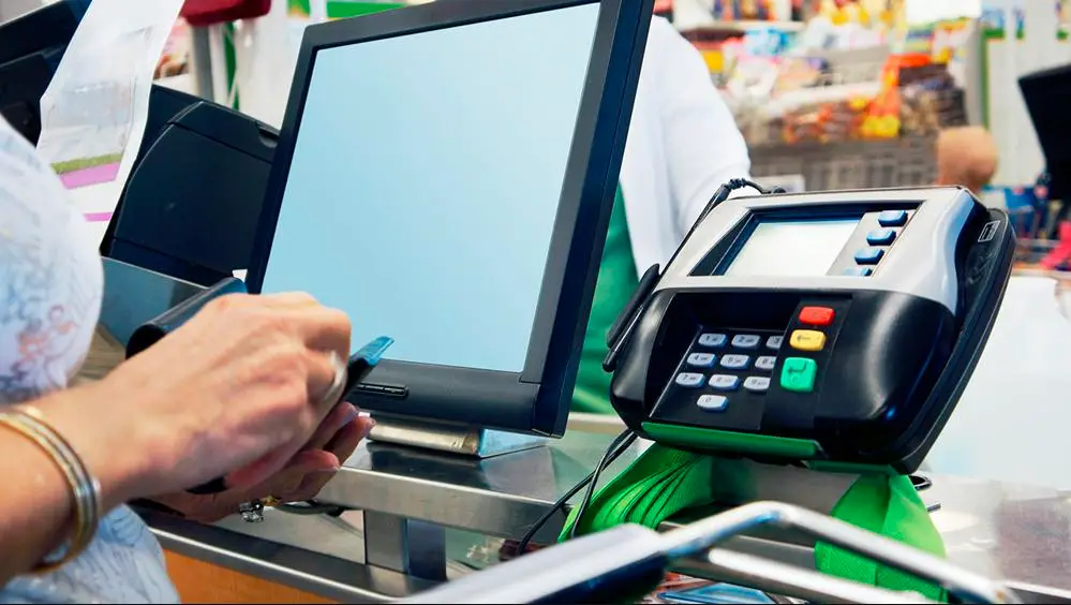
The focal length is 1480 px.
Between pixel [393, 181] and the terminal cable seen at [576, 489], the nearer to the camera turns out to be the terminal cable seen at [576, 489].
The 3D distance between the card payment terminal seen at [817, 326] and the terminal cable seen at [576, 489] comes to 18cm.
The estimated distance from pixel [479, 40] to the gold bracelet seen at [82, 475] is 47cm.
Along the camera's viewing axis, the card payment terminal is 76cm out.
